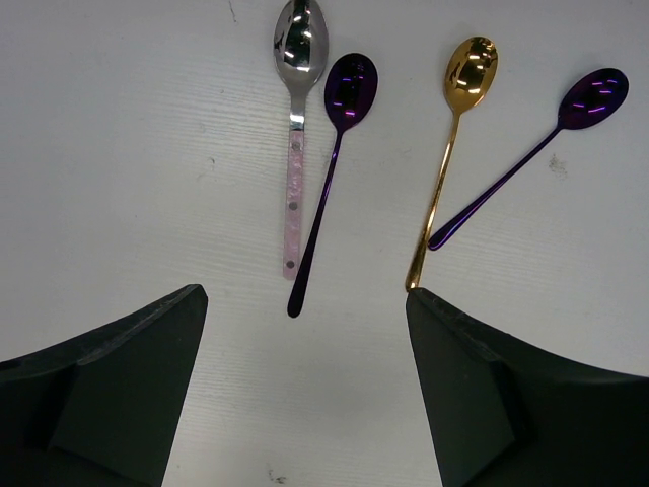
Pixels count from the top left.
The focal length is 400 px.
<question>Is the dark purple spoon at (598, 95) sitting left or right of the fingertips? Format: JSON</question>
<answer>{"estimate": "right"}</answer>
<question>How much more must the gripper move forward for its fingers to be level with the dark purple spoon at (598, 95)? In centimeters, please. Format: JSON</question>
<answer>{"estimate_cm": 21.4}</answer>
